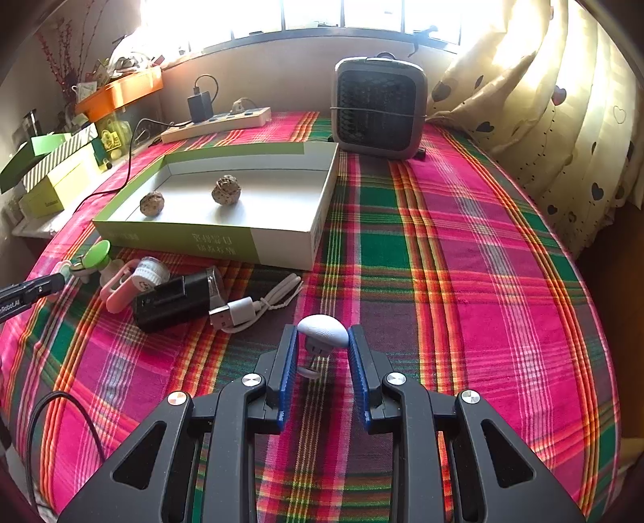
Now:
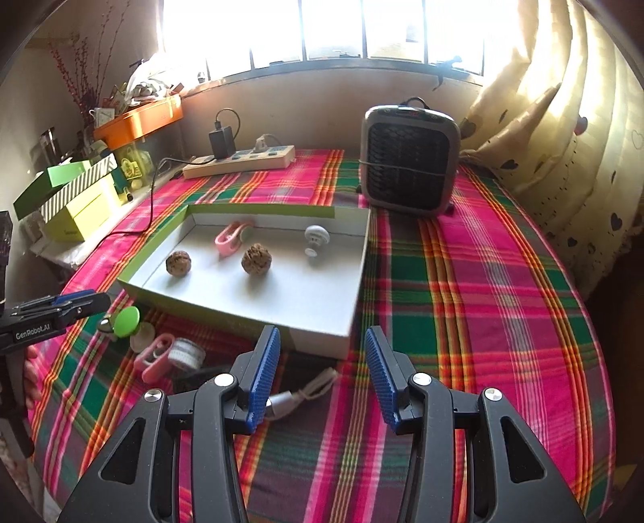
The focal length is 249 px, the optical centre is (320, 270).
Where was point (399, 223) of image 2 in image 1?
[369, 163]
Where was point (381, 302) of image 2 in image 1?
[349, 222]
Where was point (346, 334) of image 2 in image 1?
[308, 232]
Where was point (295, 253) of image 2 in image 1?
[264, 185]
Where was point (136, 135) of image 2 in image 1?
[116, 105]
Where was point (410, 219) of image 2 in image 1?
[381, 161]
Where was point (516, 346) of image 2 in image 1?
[496, 270]
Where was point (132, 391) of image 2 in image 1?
[97, 326]
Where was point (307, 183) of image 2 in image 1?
[280, 136]
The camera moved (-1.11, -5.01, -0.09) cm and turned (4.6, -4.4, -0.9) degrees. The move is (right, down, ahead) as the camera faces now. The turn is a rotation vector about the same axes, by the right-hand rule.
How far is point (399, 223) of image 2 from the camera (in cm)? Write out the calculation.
In image 1: (369, 163)
Lens distortion: too large to triangulate
Estimated depth ≈ 28.5 cm
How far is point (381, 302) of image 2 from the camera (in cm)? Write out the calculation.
In image 1: (349, 222)
Lens distortion: small
Without the rotation = (349, 222) rotated by (-4.6, 4.4, 0.9) degrees = (369, 243)
Disparity in y = 243 - 302 = -59 px
Pixels from centre = 243 - 270 = -27 px
Depth = (focal length × move down - pixels from centre × move ahead) / disparity = (249 × (-5.01) - (-27) × (-0.09)) / (-59) = (-1247.49 - 2.43) / (-59) = -1249.92 / (-59) = 21.2 cm
